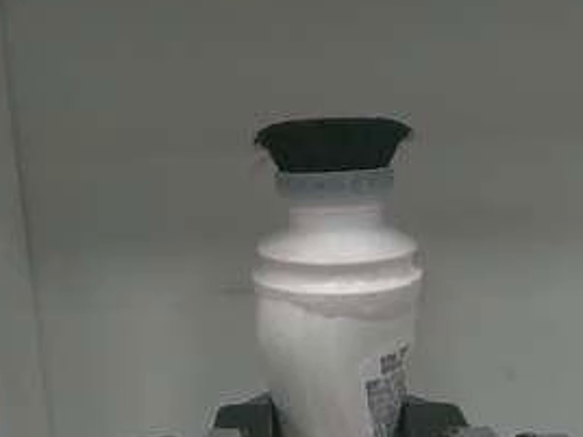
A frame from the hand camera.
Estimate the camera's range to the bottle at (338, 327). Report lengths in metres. 0.171 metres
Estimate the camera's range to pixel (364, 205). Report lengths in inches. 6.8 inches
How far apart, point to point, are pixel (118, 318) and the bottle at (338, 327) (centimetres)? 11.2 centimetres
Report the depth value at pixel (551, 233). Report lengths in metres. 0.261 metres
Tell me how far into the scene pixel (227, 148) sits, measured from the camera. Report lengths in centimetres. 25.4 centimetres
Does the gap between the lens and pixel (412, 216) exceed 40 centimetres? no
